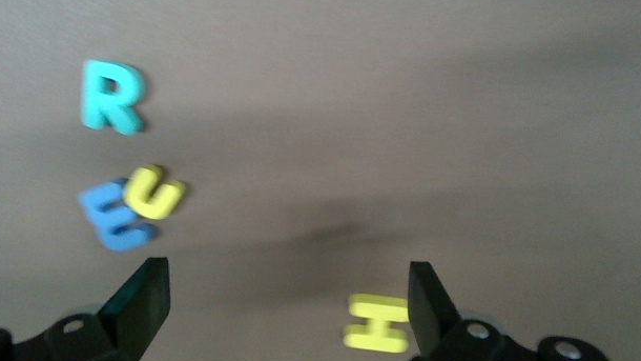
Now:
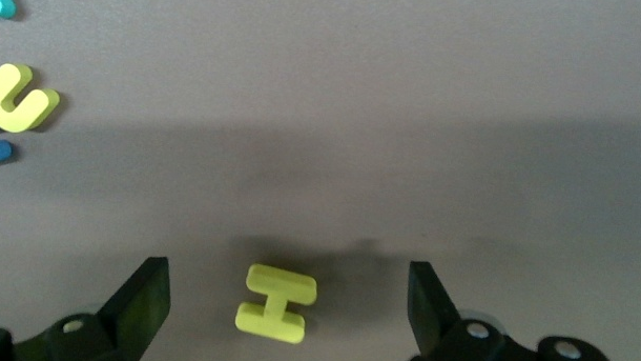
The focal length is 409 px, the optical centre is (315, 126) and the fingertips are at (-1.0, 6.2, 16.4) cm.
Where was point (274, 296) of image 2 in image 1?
[376, 318]
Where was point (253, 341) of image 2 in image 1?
[363, 355]
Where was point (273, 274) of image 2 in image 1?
[371, 300]
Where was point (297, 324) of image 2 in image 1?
[400, 338]
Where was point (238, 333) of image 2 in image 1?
[348, 348]
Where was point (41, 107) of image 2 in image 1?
[171, 197]
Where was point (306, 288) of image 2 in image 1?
[402, 309]
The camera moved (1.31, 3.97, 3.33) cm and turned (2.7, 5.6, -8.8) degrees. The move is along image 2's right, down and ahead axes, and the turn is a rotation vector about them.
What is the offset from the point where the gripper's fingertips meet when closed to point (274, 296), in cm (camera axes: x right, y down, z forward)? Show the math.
Match in image 1: (376, 318)
Lens distortion: small
Without the rotation = (376, 318) rotated by (-2.7, -5.6, 8.8) degrees = (305, 345)
Shift in y = 345 - 296 = 49 px
Pixels from centre = 345 - 126 = 219 px
Depth = (focal length * move down - pixels from centre * move ahead) / shift = (409 * 3.97 - 219 * 3.33) / 49 = (1623.73 - 729.27) / 49 = 894.46 / 49 = 18.3 cm
Right of the camera = (x - centre x) * depth / focal length = (274 - 315) * 18.3 / 409 = -1.8 cm
Down from the camera = (y - centre y) * depth / focal length = (296 - 126) * 18.3 / 409 = 7.6 cm
Offset = (right, down, depth) - fingertips = (-1.8, 7.6, 18.3) - (-1.0, 6.2, 16.4) = (-0.8, 1.4, 1.9) cm
Between the fingers? no
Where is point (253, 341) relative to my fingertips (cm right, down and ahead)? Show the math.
Match in image 1: (363, 355)
Lens distortion: small
Without the rotation = (363, 355) rotated by (-2.7, -5.6, 8.8) degrees = (286, 382)
Shift in y = 382 - 341 = 41 px
Pixels from centre = 382 - 126 = 256 px
Depth = (focal length * move down - pixels from centre * move ahead) / shift = (409 * 3.97 - 256 * 3.33) / 41 = (1623.73 - 852.48) / 41 = 771.25 / 41 = 18.8 cm
Right of the camera = (x - centre x) * depth / focal length = (253 - 315) * 18.8 / 409 = -2.8 cm
Down from the camera = (y - centre y) * depth / focal length = (341 - 126) * 18.8 / 409 = 9.9 cm
Offset = (right, down, depth) - fingertips = (-2.8, 9.9, 18.8) - (-1.0, 6.2, 16.4) = (-1.8, 3.7, 2.4) cm
Between the fingers? no
